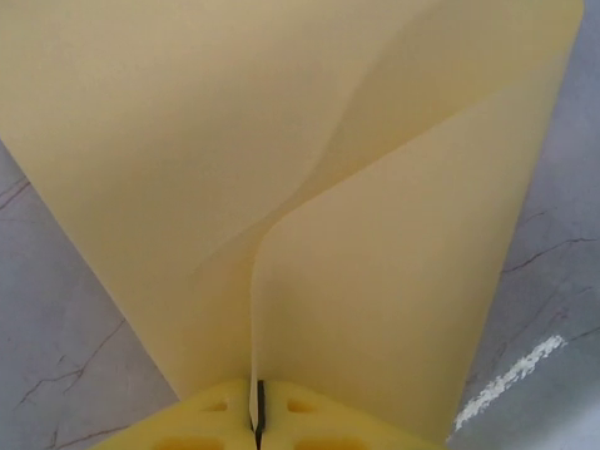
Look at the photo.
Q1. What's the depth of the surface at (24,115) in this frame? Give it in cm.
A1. 7.2 cm

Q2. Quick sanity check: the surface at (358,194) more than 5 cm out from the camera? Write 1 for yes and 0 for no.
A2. 1

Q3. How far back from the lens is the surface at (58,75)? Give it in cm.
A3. 7.3 cm

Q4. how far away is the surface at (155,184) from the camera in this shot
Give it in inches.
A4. 3.2 in

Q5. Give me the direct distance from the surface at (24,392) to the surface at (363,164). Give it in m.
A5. 0.072 m

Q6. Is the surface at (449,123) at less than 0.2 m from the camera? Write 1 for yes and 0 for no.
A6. 1

